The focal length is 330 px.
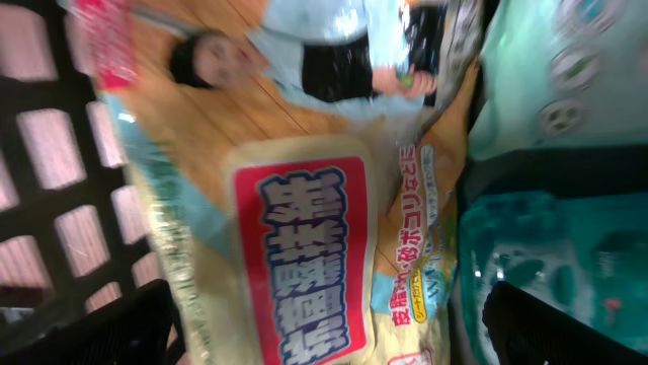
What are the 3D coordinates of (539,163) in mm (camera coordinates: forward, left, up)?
(122, -80, 7)

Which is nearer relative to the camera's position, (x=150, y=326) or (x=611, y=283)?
(x=150, y=326)

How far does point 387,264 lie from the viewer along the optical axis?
126 mm

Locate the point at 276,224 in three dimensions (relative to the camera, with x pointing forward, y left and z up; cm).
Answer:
(10.7, 1.6, -1.4)

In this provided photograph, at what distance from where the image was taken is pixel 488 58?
10.4 cm

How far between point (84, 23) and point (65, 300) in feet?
0.309

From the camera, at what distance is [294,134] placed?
0.105 metres

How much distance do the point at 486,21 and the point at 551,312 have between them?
83 mm

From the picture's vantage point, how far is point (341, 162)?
0.109 metres

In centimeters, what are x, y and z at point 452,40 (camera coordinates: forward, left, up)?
(10.1, -3.8, 4.4)

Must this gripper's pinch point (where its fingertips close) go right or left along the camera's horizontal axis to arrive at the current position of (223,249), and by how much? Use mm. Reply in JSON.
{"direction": "left", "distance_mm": 32}

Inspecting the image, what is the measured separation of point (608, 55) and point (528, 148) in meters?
0.034

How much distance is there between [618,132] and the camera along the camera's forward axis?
0.105 meters

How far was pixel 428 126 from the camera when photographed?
11.3cm

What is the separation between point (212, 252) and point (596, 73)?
12.8 cm

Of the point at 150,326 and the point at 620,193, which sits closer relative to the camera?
the point at 150,326

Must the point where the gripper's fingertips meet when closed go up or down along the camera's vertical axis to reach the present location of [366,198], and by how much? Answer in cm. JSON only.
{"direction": "up", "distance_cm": 2.8}

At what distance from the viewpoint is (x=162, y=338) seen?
0.314ft

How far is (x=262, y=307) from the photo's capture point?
11.4 cm

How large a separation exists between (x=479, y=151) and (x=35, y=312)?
0.164 meters

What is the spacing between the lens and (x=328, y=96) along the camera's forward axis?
10.6 centimetres

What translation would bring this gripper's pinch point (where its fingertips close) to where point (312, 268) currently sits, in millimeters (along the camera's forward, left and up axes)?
(21, 4, 4)

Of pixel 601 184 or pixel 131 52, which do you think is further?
pixel 601 184

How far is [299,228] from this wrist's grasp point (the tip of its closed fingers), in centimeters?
2.5
